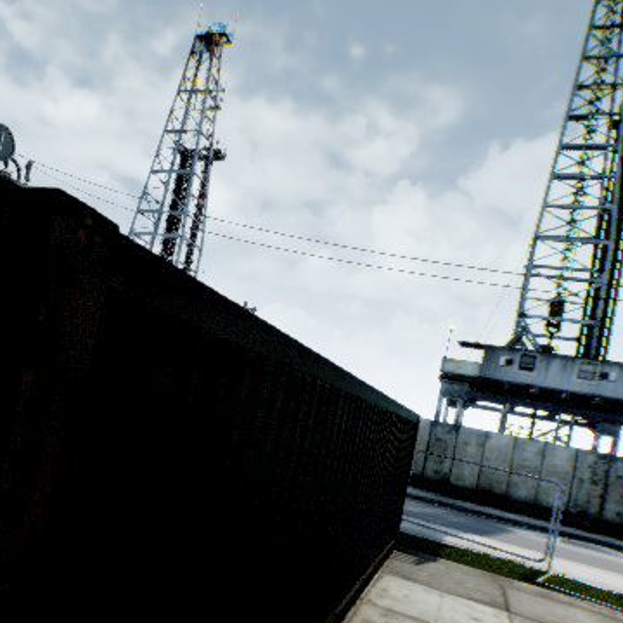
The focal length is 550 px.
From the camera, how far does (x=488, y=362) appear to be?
31.7 meters

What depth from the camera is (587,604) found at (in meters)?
11.4

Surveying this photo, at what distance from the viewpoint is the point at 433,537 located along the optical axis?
14896mm

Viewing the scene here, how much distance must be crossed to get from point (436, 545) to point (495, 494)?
14.1 m

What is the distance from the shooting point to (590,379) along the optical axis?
30.5 metres

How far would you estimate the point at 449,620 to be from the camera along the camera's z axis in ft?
26.7

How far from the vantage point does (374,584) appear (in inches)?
357

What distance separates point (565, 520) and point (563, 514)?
0.23 metres

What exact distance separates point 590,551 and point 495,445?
6.95 m

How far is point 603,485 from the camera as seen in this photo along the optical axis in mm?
25948

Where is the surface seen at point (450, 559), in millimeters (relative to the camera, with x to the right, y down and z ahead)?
(3088, 5775, 12850)

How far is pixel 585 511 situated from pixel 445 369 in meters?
9.57

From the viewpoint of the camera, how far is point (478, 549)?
578 inches

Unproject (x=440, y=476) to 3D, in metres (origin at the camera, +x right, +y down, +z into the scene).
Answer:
(6.00, 8.22, 27.52)

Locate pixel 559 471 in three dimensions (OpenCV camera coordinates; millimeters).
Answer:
(10810, 7428, 26450)

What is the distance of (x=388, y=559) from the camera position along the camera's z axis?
1105 centimetres
